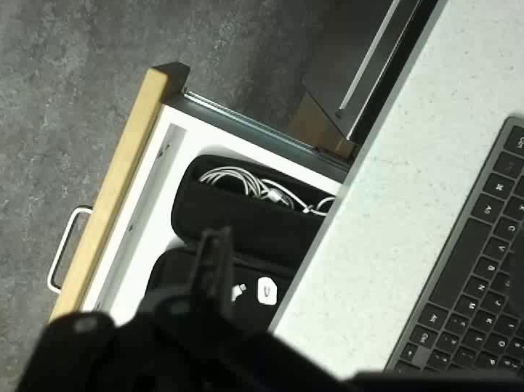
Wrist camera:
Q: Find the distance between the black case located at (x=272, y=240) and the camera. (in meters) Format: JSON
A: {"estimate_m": 0.592}
